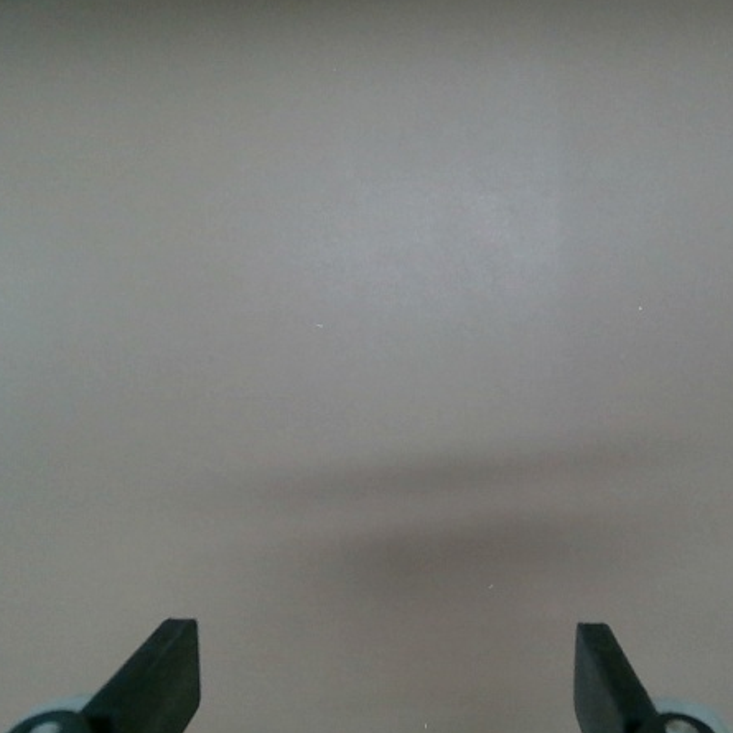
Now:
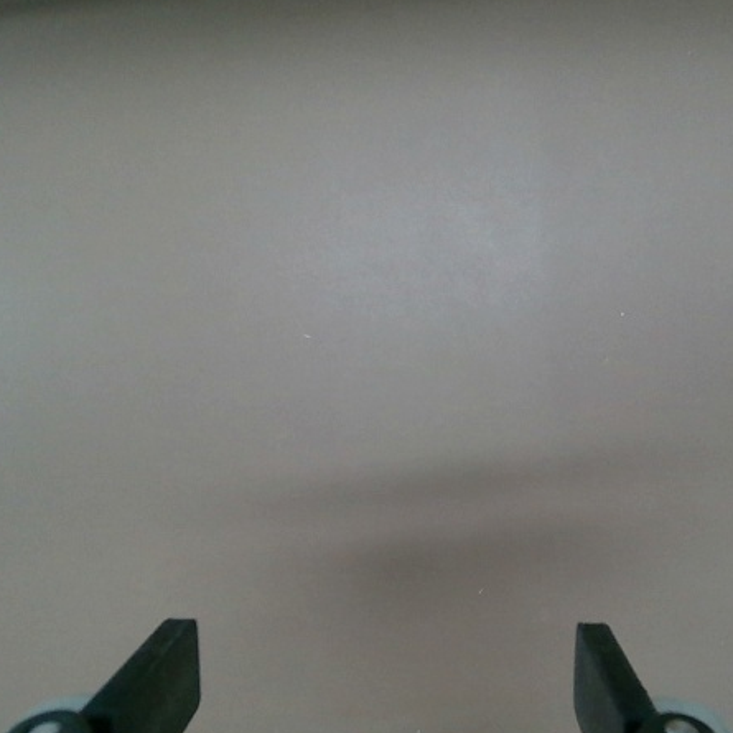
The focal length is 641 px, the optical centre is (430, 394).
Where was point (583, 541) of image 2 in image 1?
[596, 537]
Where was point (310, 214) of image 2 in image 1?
[325, 202]
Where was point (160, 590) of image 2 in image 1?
[167, 580]
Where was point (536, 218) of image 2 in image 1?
[554, 209]
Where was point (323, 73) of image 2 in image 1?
[340, 57]
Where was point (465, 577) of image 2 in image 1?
[475, 572]
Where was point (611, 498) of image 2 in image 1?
[625, 494]
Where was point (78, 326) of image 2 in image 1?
[86, 312]
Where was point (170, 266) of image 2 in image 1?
[181, 252]
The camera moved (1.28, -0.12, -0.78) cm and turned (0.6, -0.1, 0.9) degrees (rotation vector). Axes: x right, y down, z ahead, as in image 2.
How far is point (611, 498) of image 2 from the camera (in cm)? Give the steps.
Match in image 1: (625, 494)
Lens distortion: small
Without the rotation = (625, 494) rotated by (-0.6, 0.1, -0.9) degrees = (628, 498)
Disparity in x = 628 - 611 = 17 px
Pixels from centre = 628 - 430 = 198 px
Depth = (focal length · move right - pixels from centre · move ahead) / disparity = (641 · 1.28 - 198 · (-0.78)) / 17 = (820.48 - (-154.44)) / 17 = 974.92 / 17 = 57.3 cm
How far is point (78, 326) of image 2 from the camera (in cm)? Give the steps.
Match in image 1: (86, 312)
Lens distortion: small
Without the rotation = (86, 312) rotated by (-0.6, 0.1, -0.9) degrees = (87, 324)
Disparity in x = 87 - 78 = 9 px, too small to triangulate
Estimated depth ≈ 57.6 cm
